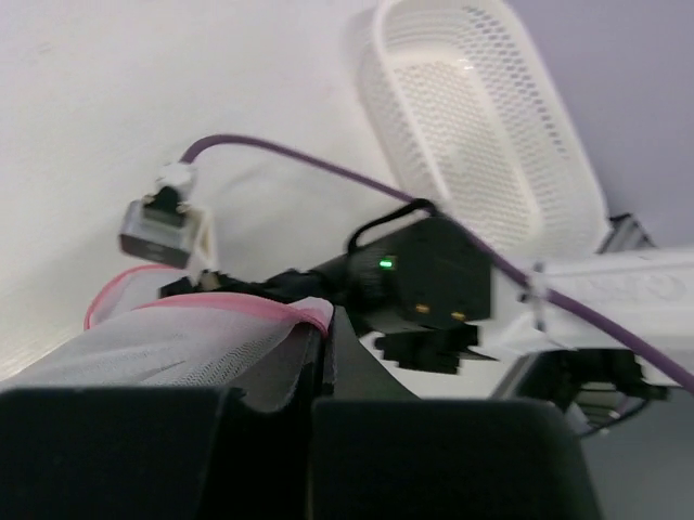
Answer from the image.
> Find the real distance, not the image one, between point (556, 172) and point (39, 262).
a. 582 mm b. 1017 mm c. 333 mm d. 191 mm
a.
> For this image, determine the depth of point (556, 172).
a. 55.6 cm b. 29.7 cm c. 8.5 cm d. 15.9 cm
a.
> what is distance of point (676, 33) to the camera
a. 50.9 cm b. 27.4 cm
a.
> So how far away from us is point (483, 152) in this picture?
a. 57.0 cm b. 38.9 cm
a.
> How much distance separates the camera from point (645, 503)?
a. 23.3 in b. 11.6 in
a.
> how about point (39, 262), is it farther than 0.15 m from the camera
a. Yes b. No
a.
